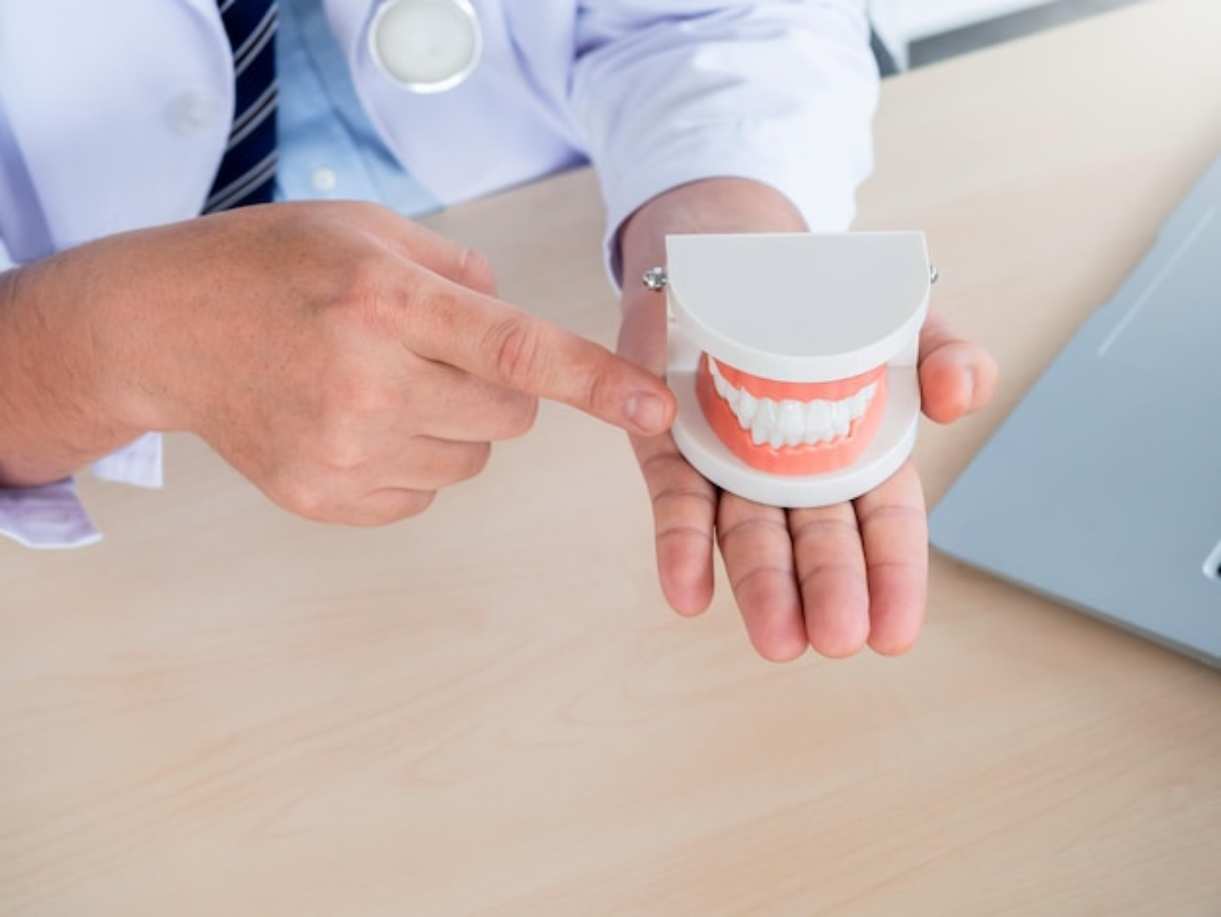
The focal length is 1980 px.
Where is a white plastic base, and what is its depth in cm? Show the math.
Location: (783, 484)
Edges: (673, 428), (907, 455)
Apparent span = √((907 − 673)² + (455 − 428)²) = 236 px
True span ≈ 6.8 cm
Depth = focal length × true span ÷ apparent span = 1980 × 6.8 ÷ 236 = 57.1 cm
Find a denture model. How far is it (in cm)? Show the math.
Location: (796, 359)
Edges: (781, 506), (810, 235)
Apparent span = √((810 − 781)² + (506 − 235)²) = 273 px
True span ≈ 7.4 cm
Depth = focal length × true span ÷ apparent span = 1980 × 7.4 ÷ 273 = 53.7 cm
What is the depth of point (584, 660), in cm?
60.3
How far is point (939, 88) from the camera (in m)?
0.783
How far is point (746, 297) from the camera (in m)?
0.530
